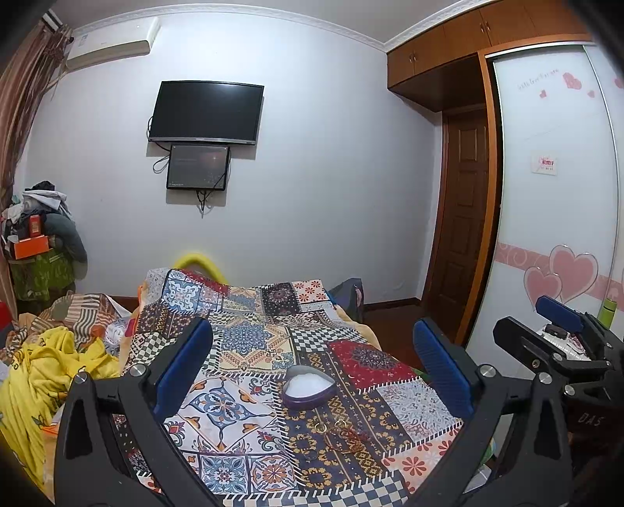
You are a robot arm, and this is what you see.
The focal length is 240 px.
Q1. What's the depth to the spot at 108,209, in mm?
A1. approximately 1158 millimeters

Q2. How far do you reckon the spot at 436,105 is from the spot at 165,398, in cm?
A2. approximately 255.5 centimeters

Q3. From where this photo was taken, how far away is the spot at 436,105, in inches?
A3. approximately 69.3 inches

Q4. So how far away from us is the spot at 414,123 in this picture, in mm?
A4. approximately 1864 millimeters

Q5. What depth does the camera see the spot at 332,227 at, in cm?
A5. approximately 178.8 centimeters

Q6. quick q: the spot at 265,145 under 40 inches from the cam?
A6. no

